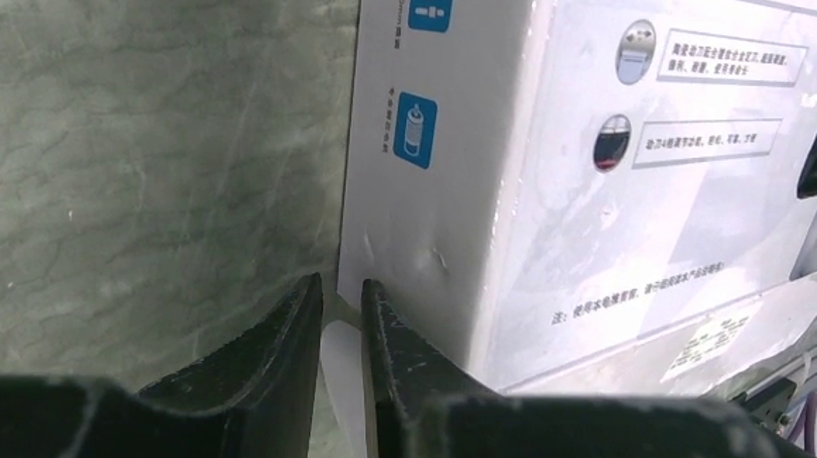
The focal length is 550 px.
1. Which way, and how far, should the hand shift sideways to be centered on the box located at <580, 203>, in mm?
right by 55
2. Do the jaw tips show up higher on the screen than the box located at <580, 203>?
no
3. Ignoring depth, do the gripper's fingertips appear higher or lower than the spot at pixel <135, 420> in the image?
higher
